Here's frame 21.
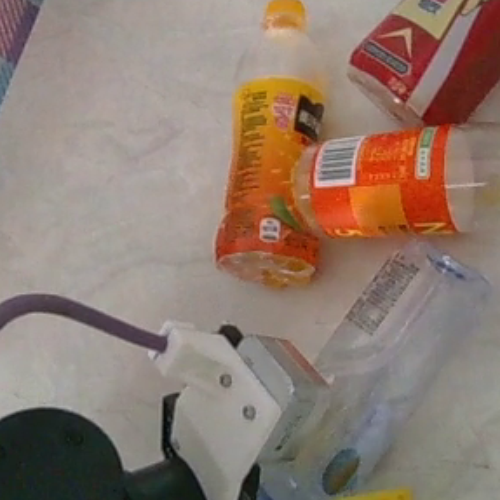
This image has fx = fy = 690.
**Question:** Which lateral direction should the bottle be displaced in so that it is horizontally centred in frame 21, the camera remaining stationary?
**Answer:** left

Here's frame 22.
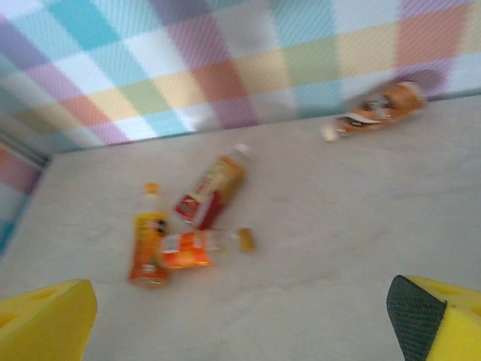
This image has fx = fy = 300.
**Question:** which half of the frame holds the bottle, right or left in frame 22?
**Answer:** left

